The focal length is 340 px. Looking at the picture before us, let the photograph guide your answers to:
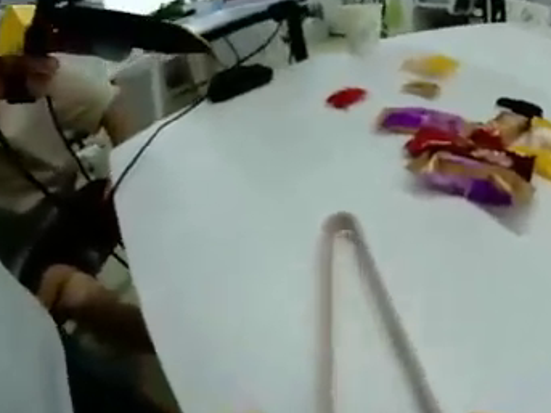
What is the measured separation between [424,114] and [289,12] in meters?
0.472

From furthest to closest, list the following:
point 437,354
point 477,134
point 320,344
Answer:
point 477,134
point 320,344
point 437,354

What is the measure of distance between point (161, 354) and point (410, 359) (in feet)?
0.423

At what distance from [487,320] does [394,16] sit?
384.5 cm

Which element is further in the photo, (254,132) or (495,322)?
(254,132)

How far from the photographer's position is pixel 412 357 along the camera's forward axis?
12.6cm

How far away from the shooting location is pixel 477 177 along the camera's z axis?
0.183 meters

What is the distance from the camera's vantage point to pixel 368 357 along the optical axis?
0.133 meters

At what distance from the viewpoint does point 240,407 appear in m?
0.132

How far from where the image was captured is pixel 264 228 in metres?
0.219

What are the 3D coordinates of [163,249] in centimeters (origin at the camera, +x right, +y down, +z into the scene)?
(-8.2, 2.8, 23.6)

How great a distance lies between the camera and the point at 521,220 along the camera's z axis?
166 millimetres

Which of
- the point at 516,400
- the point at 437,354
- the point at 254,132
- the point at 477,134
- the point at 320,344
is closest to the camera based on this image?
the point at 516,400

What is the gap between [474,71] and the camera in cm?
37.7

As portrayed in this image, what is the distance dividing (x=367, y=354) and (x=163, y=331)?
0.374ft

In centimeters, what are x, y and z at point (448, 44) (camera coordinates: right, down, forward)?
(28.7, -31.1, 51.3)

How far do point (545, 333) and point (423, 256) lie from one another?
0.077m

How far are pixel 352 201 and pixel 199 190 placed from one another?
132 millimetres

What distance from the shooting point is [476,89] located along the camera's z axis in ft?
1.079

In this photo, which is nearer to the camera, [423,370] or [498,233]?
[423,370]

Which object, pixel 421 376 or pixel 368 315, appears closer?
pixel 421 376

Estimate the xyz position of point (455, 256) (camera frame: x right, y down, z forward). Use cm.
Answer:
(9.5, 2.5, 16.1)

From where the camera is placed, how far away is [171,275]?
212mm
